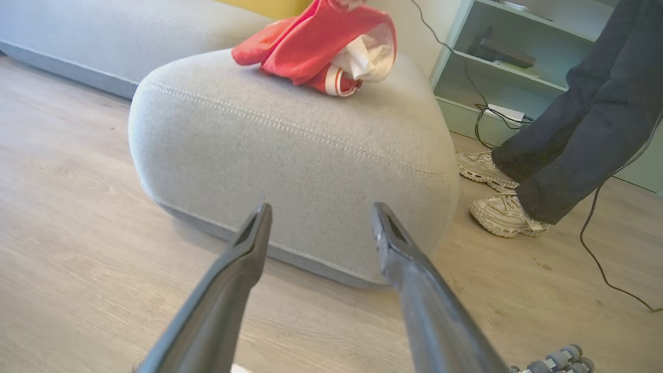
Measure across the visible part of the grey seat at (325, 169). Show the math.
Physical size ≈ 54.2 cm
Endpoints: (134, 164), (457, 173)
Size in pixels = √((457 − 134)² + (173 − 164)²) = 323 px
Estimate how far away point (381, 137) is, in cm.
36.5
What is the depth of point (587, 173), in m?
0.667
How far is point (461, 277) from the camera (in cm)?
65.5
